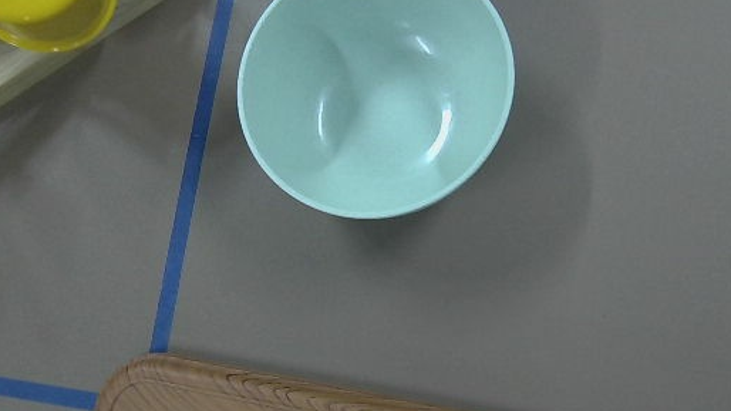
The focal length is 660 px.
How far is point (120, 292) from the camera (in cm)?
37.4
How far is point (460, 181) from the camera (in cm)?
30.7
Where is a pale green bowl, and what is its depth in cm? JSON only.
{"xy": [376, 74], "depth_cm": 36.9}
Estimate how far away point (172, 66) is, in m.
0.40
